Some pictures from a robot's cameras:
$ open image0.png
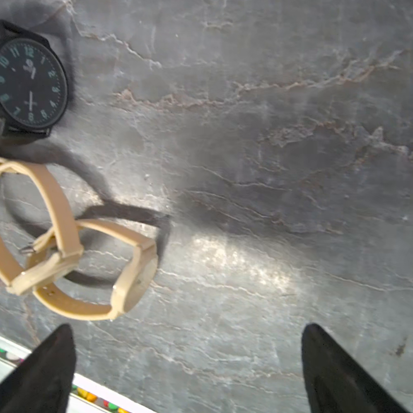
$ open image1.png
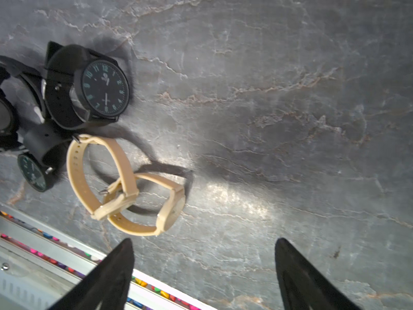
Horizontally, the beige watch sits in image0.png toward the left.
